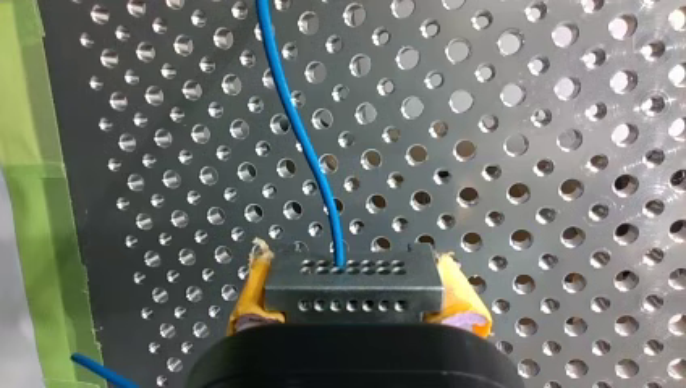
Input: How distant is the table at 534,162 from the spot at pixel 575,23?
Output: 5.4 centimeters.
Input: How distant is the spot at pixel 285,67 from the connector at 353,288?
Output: 13.4 centimeters.
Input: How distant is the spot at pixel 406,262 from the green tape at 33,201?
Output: 23.1 centimeters.
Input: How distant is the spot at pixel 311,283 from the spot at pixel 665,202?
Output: 15.8 centimeters.
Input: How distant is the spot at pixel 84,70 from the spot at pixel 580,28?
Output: 22.1 centimeters.
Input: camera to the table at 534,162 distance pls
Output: 20.0 centimeters.
